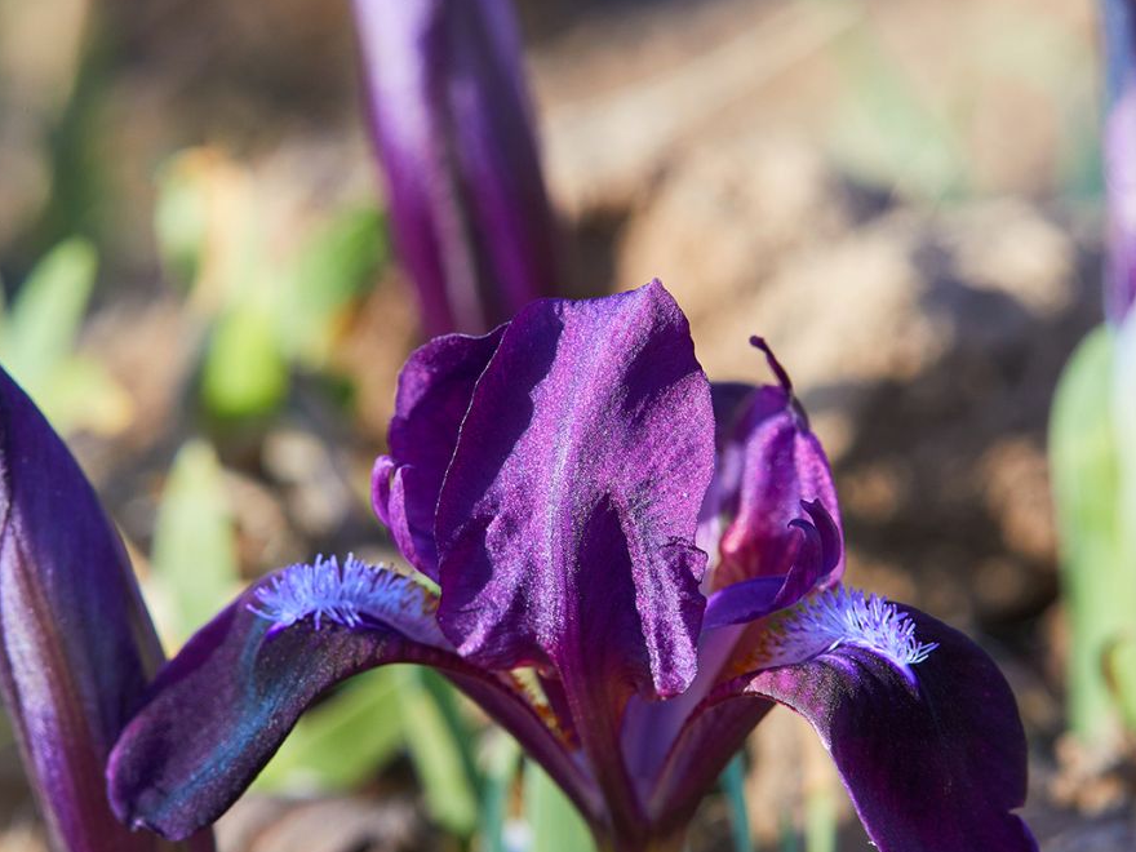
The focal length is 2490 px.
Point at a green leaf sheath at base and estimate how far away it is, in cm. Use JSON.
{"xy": [1090, 527], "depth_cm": 21.8}
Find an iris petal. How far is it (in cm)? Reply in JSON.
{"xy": [283, 683], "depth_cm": 14.9}
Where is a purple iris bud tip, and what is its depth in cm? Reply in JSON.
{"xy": [79, 699], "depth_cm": 15.9}
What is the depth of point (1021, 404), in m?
0.252
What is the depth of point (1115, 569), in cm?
21.8
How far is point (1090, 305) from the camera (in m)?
0.256
